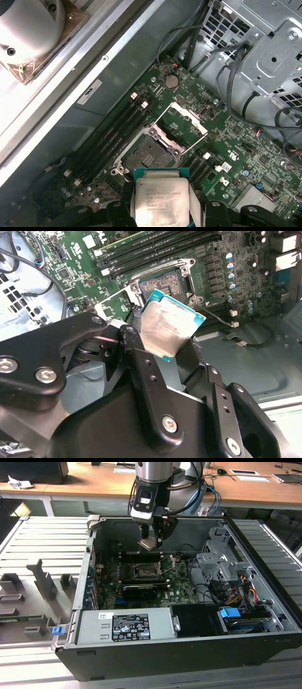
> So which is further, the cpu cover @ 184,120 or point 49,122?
The cpu cover @ 184,120.
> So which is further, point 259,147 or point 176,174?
Point 259,147.
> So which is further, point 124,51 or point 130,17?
Point 124,51.
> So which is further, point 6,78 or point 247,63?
Point 6,78.
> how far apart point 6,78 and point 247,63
14.8 inches.
